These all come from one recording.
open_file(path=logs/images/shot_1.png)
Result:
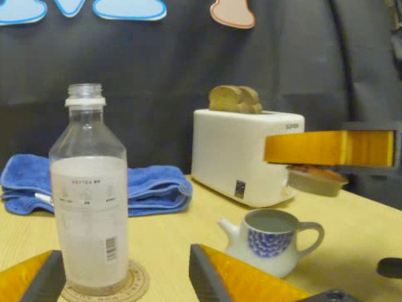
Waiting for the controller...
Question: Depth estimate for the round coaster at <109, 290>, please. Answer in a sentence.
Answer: The depth is 20.9 cm.

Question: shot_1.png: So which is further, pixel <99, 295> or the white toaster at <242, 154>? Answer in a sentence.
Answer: It would be the white toaster at <242, 154>.

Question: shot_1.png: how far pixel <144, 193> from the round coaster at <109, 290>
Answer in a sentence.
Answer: I'd say 21.1 cm.

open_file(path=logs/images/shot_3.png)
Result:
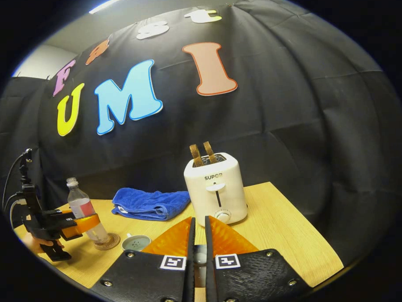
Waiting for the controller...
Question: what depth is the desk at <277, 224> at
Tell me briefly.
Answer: Looks like 23.4 cm.

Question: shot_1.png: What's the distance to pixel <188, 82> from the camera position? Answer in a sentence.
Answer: The depth is 56.5 cm.

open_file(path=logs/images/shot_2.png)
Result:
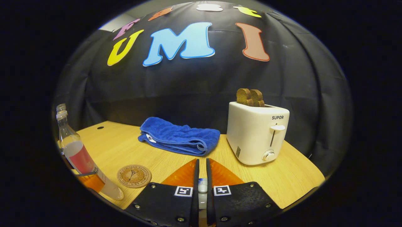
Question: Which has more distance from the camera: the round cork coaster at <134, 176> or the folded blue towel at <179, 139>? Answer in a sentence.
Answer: The folded blue towel lies farther out.

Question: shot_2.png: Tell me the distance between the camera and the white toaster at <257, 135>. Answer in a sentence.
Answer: The camera is 18.1 cm from the white toaster at <257, 135>.

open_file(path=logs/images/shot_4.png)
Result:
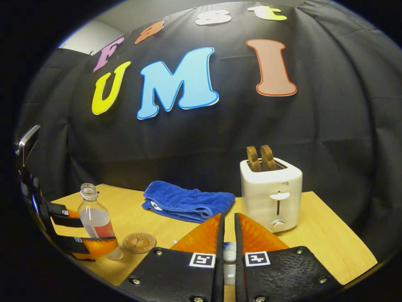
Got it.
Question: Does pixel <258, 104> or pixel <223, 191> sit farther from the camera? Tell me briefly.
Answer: Farther: pixel <223, 191>

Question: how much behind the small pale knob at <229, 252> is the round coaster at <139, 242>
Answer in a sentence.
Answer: I'd say 18.0 cm.

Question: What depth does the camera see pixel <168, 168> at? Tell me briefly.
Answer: Depth: 56.0 cm.

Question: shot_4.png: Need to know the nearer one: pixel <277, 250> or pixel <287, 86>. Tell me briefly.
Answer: Going with pixel <277, 250>.

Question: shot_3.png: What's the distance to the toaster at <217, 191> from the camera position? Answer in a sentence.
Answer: I'd say 26.6 cm.

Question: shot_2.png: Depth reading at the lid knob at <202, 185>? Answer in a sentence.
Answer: The camera is 7.4 cm from the lid knob at <202, 185>.

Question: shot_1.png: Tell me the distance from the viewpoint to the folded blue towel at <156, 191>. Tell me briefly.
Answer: 41.2 cm.

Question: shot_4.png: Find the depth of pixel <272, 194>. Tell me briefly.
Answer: 22.2 cm, roughly.

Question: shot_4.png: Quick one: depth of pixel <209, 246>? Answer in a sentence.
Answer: It's about 7.1 cm away.

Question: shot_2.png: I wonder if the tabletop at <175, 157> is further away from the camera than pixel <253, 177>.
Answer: Yes.

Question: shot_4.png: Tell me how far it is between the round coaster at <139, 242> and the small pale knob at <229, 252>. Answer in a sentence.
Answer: My estimate is 29.8 cm.

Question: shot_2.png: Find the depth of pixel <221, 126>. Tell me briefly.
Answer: Close to 44.3 cm.

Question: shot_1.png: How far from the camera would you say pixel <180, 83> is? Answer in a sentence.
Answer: The depth is 55.9 cm.

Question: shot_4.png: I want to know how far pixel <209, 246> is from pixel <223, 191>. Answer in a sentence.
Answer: My estimate is 46.3 cm.

